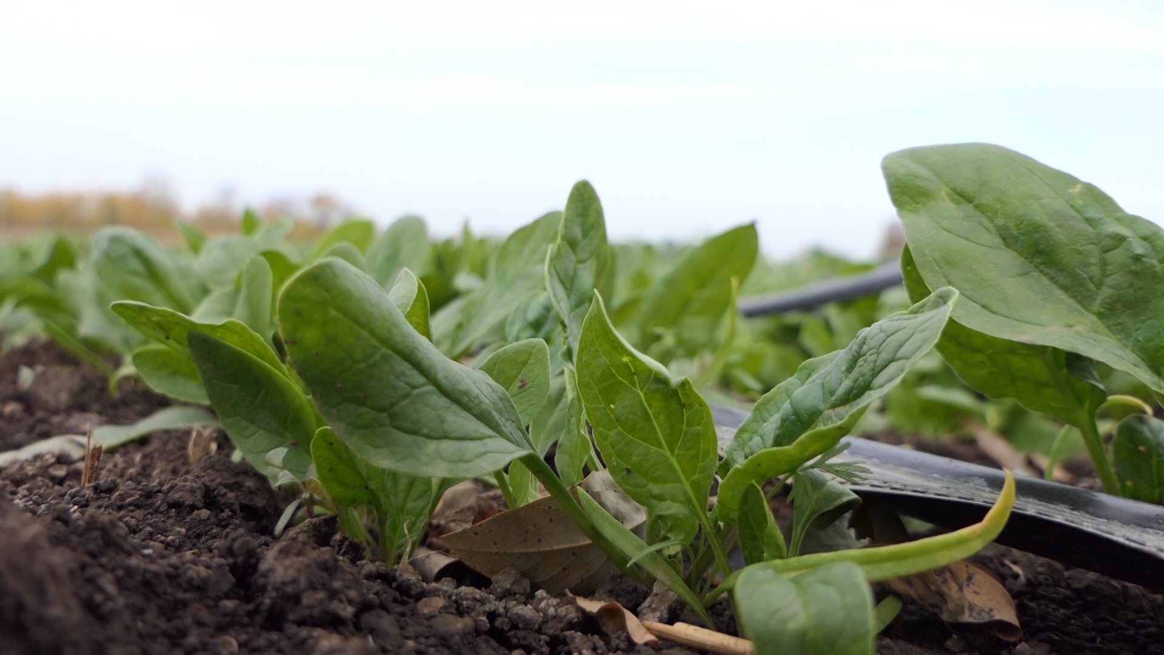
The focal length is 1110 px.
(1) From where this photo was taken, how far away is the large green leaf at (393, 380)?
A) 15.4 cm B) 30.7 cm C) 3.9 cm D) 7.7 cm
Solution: B
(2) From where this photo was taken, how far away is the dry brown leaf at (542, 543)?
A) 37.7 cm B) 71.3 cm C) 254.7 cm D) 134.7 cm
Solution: A
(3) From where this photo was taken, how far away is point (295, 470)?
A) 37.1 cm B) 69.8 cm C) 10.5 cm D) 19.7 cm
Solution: A
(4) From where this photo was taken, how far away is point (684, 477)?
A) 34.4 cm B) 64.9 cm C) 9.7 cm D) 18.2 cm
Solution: A
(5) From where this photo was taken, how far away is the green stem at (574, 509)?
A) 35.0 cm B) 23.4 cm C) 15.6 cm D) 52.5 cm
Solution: A
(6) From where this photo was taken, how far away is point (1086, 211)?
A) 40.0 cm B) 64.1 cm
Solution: A
